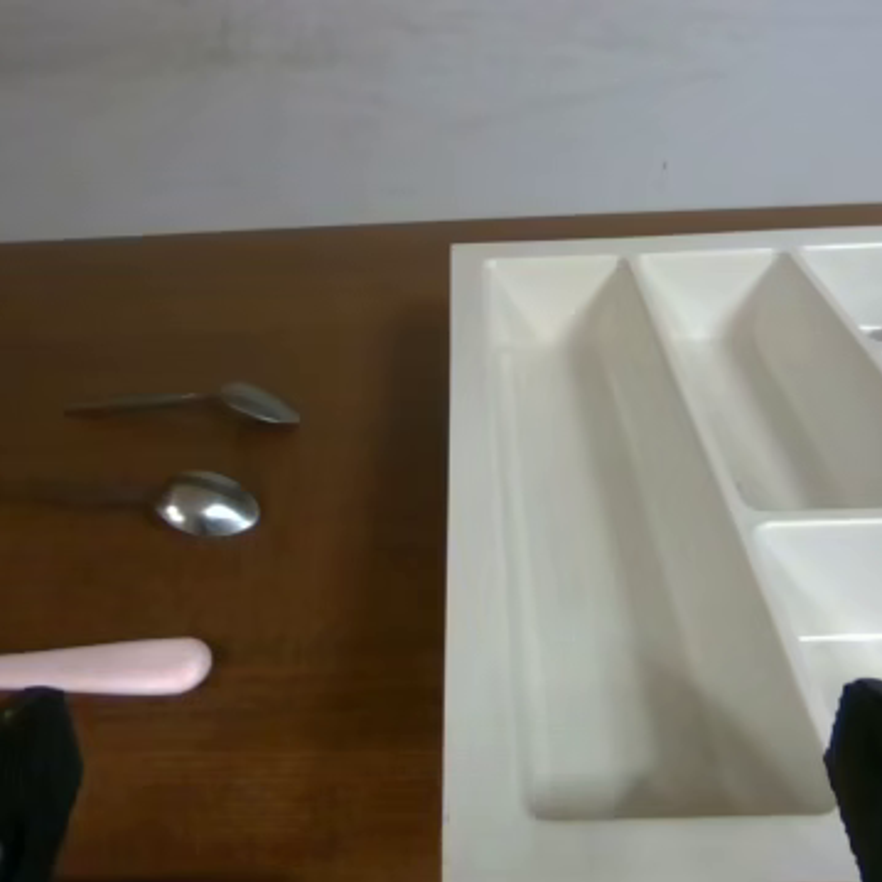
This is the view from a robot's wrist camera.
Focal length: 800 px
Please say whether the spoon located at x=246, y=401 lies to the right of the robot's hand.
no
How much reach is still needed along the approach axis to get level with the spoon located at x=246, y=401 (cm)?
The forward offset of the spoon located at x=246, y=401 from the gripper's fingertips along the approach axis is 29.0 centimeters.
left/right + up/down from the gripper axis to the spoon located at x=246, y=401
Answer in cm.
To center the spoon located at x=246, y=401 on the tool axis, the gripper moves 10.4 centimeters left and 8.2 centimeters down.
